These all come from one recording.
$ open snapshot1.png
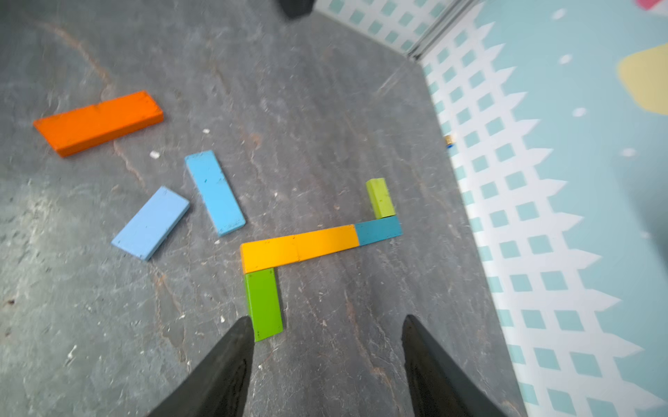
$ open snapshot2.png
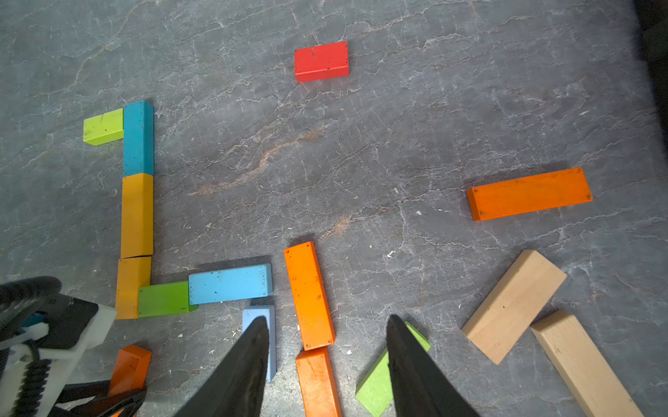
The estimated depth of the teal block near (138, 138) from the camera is 28.6 cm.
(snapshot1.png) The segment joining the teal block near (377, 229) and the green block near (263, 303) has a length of 18.8 cm.
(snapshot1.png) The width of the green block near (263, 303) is 3.1 cm.
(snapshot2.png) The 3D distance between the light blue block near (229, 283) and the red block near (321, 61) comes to 24.3 cm.
